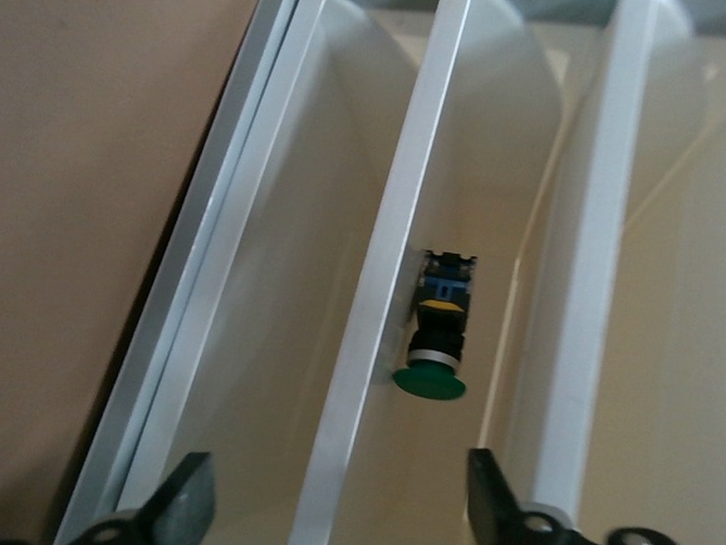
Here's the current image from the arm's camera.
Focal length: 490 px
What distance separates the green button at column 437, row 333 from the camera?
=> Roughly 10.3 inches.
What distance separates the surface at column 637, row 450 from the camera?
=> Roughly 8.9 inches.
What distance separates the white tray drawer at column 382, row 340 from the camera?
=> Roughly 6.5 inches.
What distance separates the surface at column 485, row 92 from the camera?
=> Roughly 9.9 inches.
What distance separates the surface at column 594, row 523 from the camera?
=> Roughly 9.3 inches.
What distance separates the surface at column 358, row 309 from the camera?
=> Roughly 6.3 inches.
